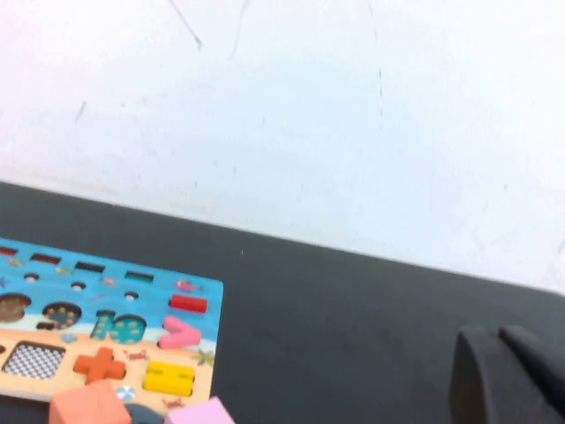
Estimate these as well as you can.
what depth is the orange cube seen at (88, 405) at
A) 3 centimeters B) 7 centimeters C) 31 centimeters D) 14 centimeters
C
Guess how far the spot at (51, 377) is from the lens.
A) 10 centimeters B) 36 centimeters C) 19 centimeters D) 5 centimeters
B
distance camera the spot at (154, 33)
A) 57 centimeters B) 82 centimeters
A
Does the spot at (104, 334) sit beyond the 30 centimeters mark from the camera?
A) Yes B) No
A
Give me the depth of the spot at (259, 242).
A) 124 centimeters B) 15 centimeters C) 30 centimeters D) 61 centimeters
D
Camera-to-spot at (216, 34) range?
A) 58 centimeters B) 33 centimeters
A
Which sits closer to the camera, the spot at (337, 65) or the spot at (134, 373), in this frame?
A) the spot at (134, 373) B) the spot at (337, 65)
A
